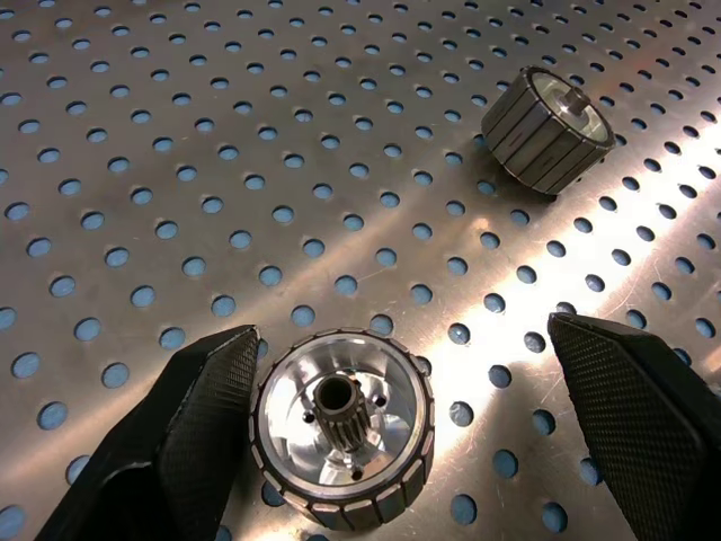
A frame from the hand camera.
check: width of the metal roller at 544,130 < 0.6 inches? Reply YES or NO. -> NO
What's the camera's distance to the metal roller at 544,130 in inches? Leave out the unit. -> 5.2
